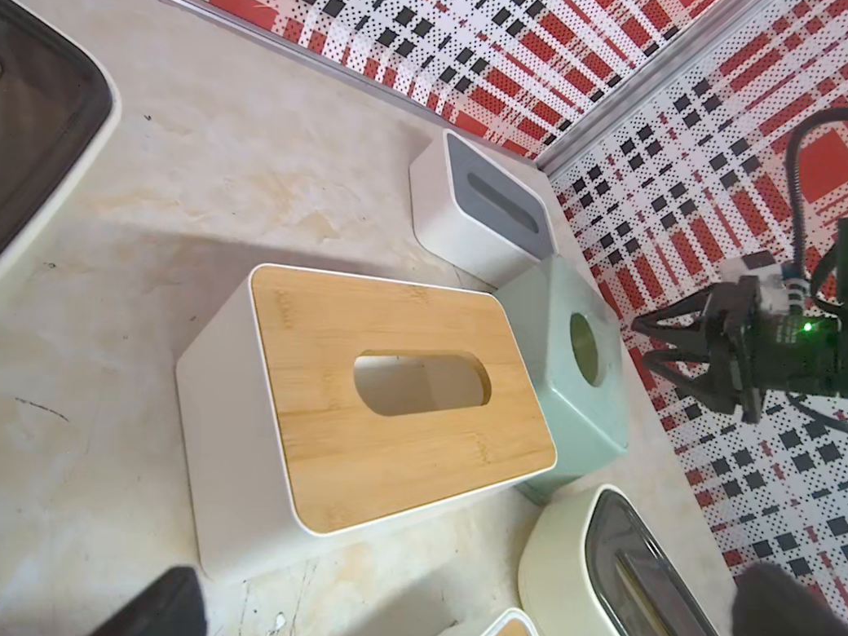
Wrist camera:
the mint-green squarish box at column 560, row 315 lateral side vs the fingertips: right
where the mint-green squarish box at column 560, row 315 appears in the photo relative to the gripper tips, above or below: above
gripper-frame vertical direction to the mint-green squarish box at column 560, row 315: down
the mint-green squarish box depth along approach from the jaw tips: 36.2 centimeters
